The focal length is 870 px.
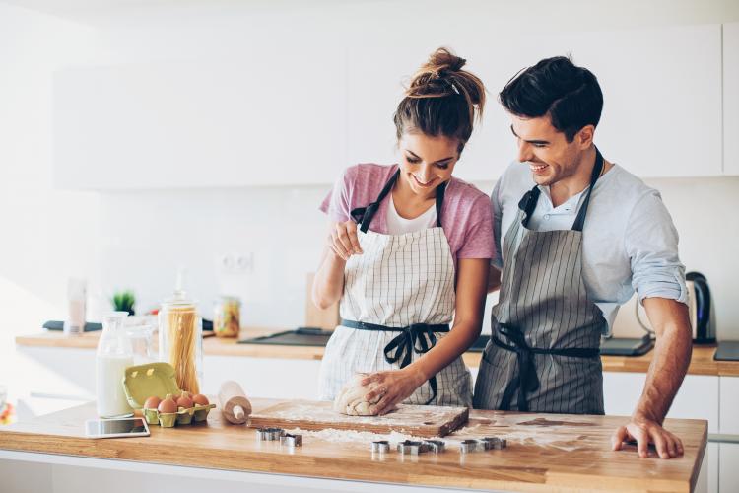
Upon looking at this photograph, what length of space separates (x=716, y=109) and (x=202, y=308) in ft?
7.93

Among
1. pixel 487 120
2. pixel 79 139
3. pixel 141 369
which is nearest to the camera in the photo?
pixel 141 369

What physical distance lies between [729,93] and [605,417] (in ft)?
5.31

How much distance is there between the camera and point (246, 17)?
4.01 m

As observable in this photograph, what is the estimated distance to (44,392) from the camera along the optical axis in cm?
373

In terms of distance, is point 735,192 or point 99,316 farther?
point 99,316

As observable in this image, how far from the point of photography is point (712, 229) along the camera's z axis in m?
3.43

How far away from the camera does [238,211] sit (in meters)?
4.10

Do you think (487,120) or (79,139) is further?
(79,139)

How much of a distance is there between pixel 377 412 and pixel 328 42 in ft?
7.97

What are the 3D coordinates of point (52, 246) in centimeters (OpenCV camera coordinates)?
(-157, 0, 430)

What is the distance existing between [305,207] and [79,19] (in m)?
1.43

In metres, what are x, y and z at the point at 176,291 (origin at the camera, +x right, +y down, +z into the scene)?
(-0.91, 0.21, 4.10)

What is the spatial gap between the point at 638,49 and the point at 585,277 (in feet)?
4.54

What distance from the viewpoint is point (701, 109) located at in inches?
120

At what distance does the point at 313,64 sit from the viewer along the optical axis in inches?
139

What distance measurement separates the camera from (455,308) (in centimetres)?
214

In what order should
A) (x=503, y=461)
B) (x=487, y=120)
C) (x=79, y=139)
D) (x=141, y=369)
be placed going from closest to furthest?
1. (x=503, y=461)
2. (x=141, y=369)
3. (x=487, y=120)
4. (x=79, y=139)

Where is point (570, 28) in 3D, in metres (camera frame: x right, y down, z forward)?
(0.81, -0.89, 3.53)

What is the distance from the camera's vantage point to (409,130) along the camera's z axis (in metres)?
2.02

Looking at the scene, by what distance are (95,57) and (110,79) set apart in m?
0.50

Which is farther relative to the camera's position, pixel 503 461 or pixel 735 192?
pixel 735 192

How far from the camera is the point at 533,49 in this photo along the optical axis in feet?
10.7
